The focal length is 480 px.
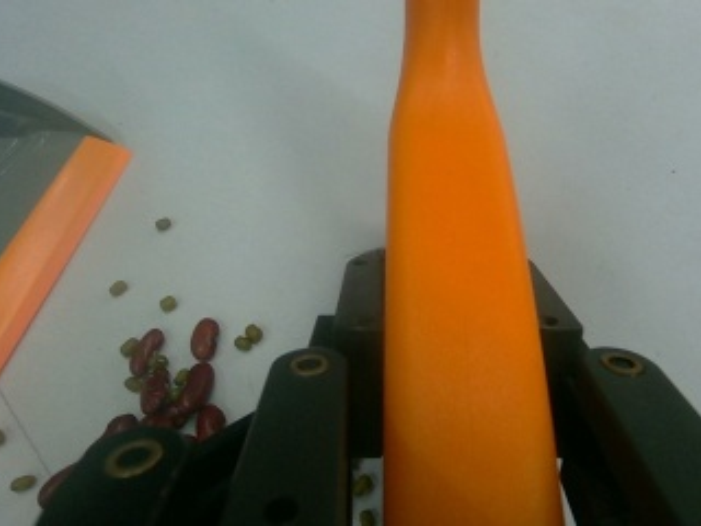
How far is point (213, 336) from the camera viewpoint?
145 mm

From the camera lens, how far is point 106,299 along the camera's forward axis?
6.23 inches

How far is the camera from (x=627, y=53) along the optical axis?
0.599ft

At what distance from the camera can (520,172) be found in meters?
0.162

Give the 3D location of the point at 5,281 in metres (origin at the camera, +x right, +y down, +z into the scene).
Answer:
(-0.109, 0.006, 0.161)

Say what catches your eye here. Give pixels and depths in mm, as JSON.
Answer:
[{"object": "beans", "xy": [165, 380], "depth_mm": 140}]

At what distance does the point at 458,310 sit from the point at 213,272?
10.3cm

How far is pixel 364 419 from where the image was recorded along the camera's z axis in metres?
0.079

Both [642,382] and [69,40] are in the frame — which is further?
[69,40]

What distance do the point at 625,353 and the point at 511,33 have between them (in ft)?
0.551

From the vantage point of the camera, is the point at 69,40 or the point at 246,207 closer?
the point at 246,207

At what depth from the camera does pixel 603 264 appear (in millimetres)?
142

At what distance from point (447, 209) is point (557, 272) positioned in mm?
75

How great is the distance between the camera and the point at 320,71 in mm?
196

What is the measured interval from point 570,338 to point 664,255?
0.090 m

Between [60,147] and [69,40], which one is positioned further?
[69,40]

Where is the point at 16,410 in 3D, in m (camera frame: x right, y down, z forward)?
(-0.095, 0.042, 0.145)

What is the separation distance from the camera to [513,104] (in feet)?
0.579
